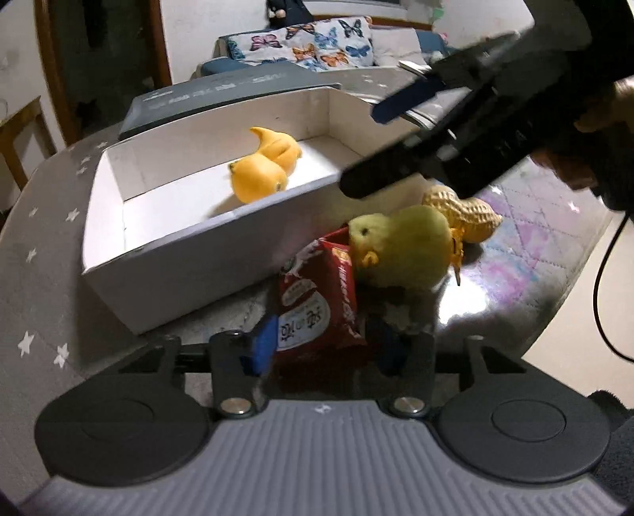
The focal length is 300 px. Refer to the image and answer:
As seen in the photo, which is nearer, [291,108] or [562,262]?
[562,262]

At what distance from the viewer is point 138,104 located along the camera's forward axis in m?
0.329

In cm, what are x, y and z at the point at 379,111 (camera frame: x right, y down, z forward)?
(4.2, -10.3, 20.4)

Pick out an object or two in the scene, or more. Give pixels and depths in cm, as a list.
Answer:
- matte green pear (400, 248): 16.8 cm

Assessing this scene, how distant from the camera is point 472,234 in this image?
0.212m

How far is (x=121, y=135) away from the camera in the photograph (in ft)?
0.817

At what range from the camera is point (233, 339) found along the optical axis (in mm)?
102

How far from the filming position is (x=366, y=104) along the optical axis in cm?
28.3

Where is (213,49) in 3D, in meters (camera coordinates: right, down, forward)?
(-0.769, -1.387, 1.619)

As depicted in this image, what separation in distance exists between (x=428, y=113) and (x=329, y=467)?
0.526 m

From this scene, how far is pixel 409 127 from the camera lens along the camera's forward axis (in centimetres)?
24.6

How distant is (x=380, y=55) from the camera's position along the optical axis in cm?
204.2

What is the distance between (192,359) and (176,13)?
2.174 meters

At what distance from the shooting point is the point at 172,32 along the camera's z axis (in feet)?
4.489

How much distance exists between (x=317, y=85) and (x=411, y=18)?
369.2 cm

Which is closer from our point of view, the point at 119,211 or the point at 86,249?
the point at 86,249

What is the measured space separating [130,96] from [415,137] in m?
3.751

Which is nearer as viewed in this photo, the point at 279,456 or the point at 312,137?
the point at 279,456
